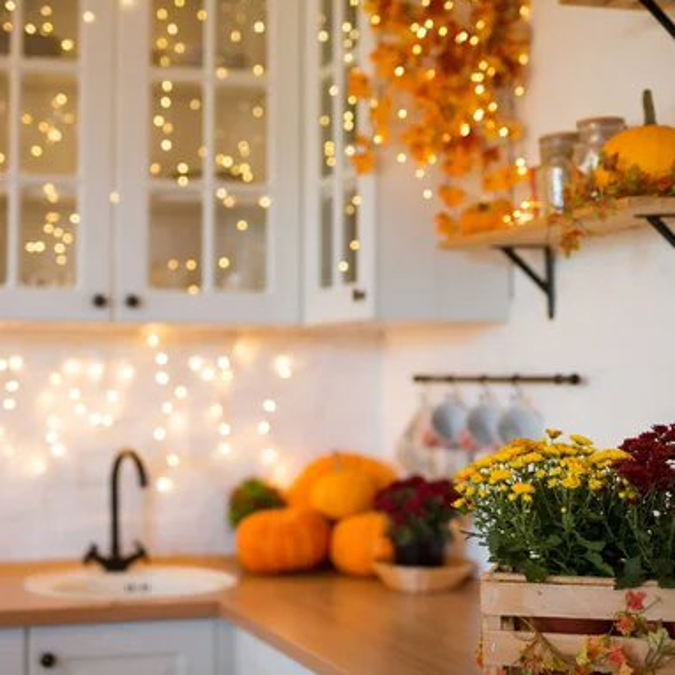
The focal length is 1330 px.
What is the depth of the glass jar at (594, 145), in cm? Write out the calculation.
Endpoints: (590, 117), (590, 171)
True span ~ 9.6 cm
Span in pixels = 171 - 117 = 54 px
Distance from the camera = focal length * true span / span in pixels = 1330 * 9.6 / 54 = 236.4 cm
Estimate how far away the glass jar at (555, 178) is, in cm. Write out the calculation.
Endpoints: (558, 132), (556, 211)
True span ~ 14.5 cm
Span in pixels = sqrt((558 - 556)**2 + (211 - 132)**2) = 79 px
Distance from the camera = focal length * true span / span in pixels = 1330 * 14.5 / 79 = 244.1 cm
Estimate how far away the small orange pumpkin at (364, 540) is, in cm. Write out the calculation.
Endpoints: (360, 513), (361, 577)
True span ~ 15.2 cm
Span in pixels = sqrt((361 - 360)**2 + (577 - 513)**2) = 64 px
Distance from the camera = focal length * true span / span in pixels = 1330 * 15.2 / 64 = 315.9 cm
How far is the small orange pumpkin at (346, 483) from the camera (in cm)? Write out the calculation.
Endpoints: (317, 478), (370, 508)
True span ~ 15.1 cm
Span in pixels = sqrt((370 - 317)**2 + (508 - 478)**2) = 61 px
Distance from the camera = focal length * true span / span in pixels = 1330 * 15.1 / 61 = 329.2 cm
